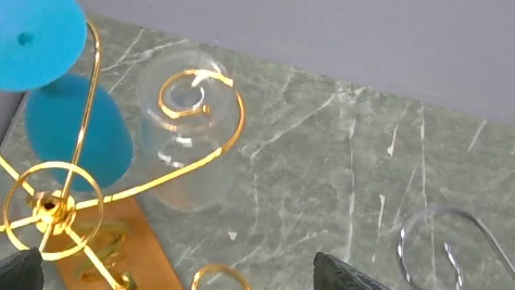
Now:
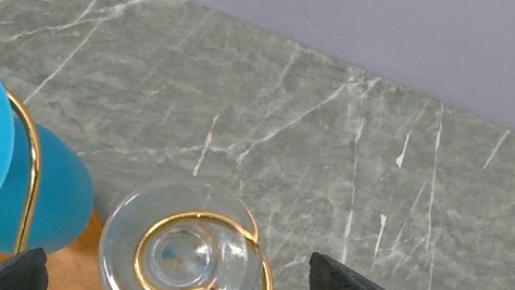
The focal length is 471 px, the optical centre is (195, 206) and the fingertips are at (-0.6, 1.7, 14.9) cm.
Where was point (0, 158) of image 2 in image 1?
[77, 46]
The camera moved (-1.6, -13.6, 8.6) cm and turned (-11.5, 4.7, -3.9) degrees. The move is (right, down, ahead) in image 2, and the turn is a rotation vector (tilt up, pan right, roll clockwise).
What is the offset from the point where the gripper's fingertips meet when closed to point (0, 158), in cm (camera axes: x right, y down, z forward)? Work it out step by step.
In image 1: (77, 46)
Lens distortion: small
Corrected for the turn = (77, 46) rotated by (11.5, -4.7, 3.9) degrees = (37, -85)
Parallax in y = -85 − 158 = -243 px
Pixels from centre = -85 − 206 = -291 px
Depth = (focal length × move down − pixels from centre × move ahead) ÷ parallax = (471 × (-13.6) − (-291) × 8.6) ÷ (-243) = (-6405.6 − (-2502.6)) ÷ (-243) = -3903 ÷ (-243) = 16.1 cm
Right of the camera = (x − centre x) × depth ÷ focal length = (0 − 195) × 16.1 ÷ 471 = -6.7 cm
Down from the camera = (y − centre y) × depth ÷ focal length = (158 − 206) × 16.1 ÷ 471 = -1.6 cm
From the fingertips = (right, down, depth) − fingertips = (-6.7, -1.6, 16.1) − (-0.6, 1.7, 14.9) = (-6.1, -3.3, 1.2) cm
If I closed now, would that point be between the fingertips? no
